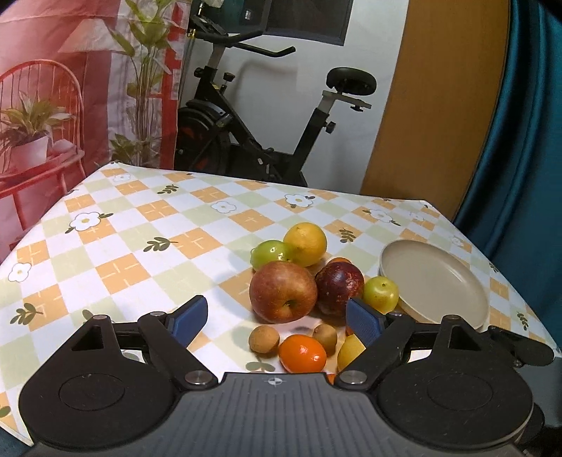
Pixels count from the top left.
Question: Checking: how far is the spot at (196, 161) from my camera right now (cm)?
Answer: 125.2

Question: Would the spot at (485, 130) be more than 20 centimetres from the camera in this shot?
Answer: yes

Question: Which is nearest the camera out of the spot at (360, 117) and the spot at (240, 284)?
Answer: spot at (240, 284)

